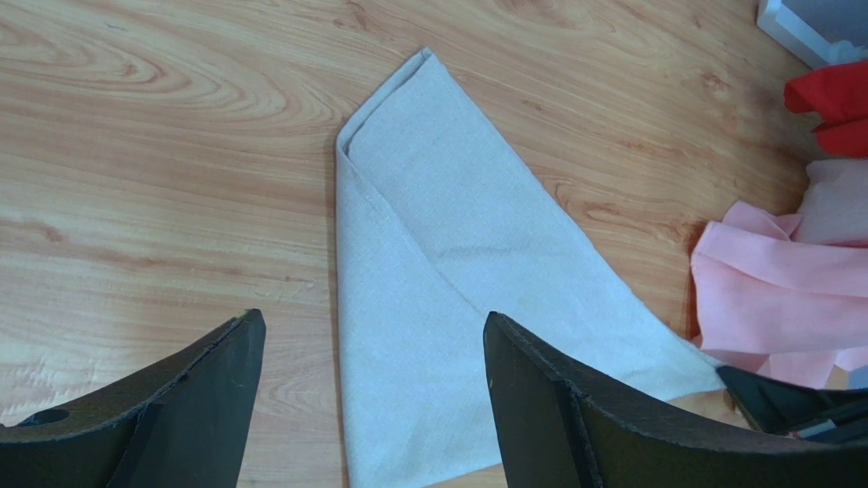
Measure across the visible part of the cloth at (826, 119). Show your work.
Actual size ~ 9.1 cm
Edges: (826, 67), (826, 151)
Size in the image = 151 - 67 = 84 px
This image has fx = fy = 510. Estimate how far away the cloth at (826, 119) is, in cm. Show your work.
Distance = focal length * actual size / size in the image = 510 * 9.1 / 84 = 55.2 cm
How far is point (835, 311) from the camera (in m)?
0.501
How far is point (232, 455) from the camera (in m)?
0.120
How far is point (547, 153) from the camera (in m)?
0.478
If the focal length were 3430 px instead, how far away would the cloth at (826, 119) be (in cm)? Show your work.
Distance = focal length * actual size / size in the image = 3430 * 9.1 / 84 = 371.6 cm
